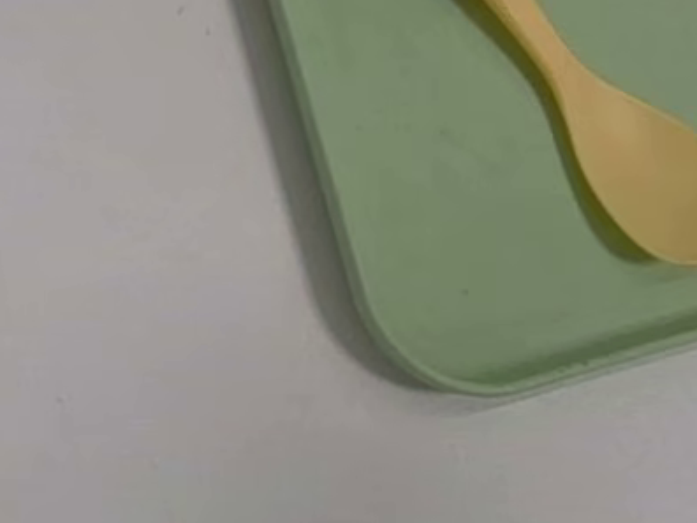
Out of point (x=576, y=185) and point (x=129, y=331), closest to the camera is point (x=129, y=331).
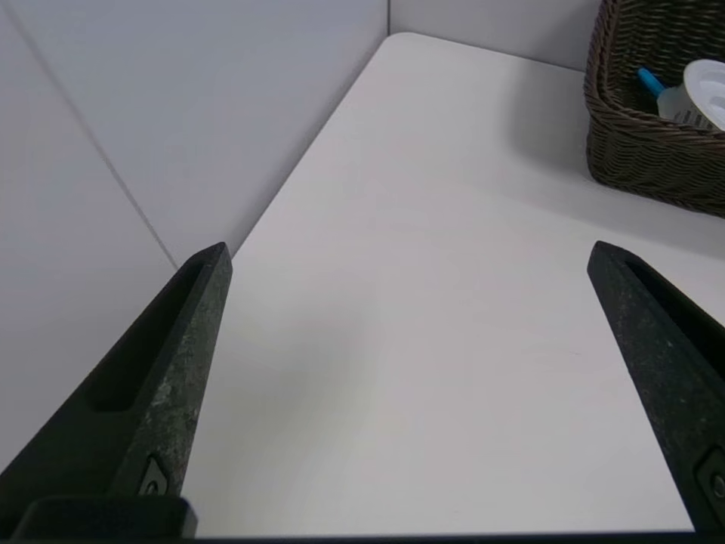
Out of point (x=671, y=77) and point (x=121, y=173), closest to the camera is point (x=121, y=173).
